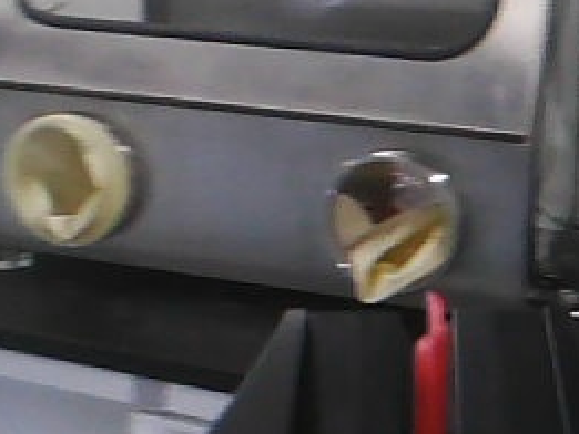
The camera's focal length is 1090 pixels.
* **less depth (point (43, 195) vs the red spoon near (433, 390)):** The red spoon near (433, 390).
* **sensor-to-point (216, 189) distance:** 1179 mm.
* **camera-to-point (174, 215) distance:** 1210 mm.
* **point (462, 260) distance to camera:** 1093 mm.
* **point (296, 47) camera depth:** 1104 mm.
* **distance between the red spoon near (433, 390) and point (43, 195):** 1168 mm.
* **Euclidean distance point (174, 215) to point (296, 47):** 237 mm.
